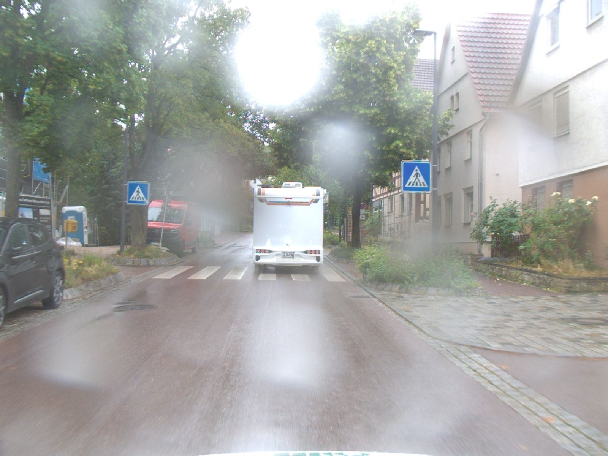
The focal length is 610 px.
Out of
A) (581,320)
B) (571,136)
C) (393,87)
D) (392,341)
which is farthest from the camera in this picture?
(393,87)

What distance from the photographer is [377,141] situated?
2494 cm

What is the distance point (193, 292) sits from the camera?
1377 cm

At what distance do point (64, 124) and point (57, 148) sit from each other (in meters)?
2.01

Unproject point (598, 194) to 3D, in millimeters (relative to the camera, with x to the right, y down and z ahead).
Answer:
(8061, -870, 16998)

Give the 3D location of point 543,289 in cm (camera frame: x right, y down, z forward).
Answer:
(578, 143, 1498)

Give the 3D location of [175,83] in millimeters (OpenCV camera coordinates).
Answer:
(-4637, -4976, 22036)

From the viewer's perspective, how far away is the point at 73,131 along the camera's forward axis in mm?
11403

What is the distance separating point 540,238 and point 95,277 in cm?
1193

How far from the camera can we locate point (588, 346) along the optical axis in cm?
815

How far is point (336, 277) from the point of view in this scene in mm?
18719

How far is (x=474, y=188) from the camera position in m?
25.9

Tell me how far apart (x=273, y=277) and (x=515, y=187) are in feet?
37.4

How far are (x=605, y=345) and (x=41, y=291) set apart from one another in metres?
8.59

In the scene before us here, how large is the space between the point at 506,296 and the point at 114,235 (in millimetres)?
33072

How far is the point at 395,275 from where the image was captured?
15125 millimetres

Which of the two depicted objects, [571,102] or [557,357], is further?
[571,102]

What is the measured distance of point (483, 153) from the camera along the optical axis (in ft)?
81.5

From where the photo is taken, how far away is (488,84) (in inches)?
994

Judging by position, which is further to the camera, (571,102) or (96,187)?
(96,187)

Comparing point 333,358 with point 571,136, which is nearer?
point 333,358

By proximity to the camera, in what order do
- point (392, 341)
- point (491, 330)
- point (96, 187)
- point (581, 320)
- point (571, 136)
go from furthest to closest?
1. point (96, 187)
2. point (571, 136)
3. point (581, 320)
4. point (491, 330)
5. point (392, 341)

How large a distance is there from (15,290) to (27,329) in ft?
1.92
